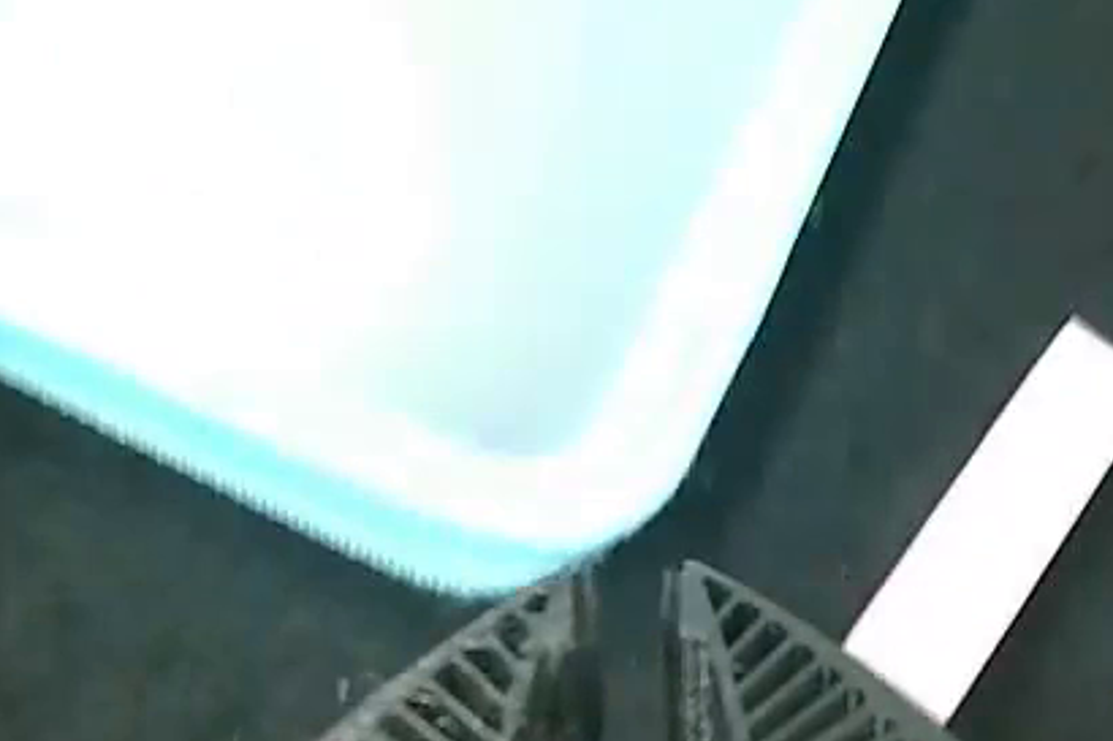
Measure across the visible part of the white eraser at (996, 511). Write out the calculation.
Physical span: about 1.8 cm
Endpoints: (954, 482), (1054, 552)
Span in the image = sqrt((1054 - 954)^2 + (552 - 482)^2) = 122 px
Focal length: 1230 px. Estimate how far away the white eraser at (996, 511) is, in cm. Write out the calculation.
Depth = focal length * physical span / span in the image = 1230 * 1.8 / 122 = 18.1 cm
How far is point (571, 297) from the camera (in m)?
0.197
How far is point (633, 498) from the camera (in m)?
0.167
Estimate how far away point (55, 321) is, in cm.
17.0
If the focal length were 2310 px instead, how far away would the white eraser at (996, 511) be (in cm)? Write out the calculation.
Depth = focal length * physical span / span in the image = 2310 * 1.8 / 122 = 34.1 cm
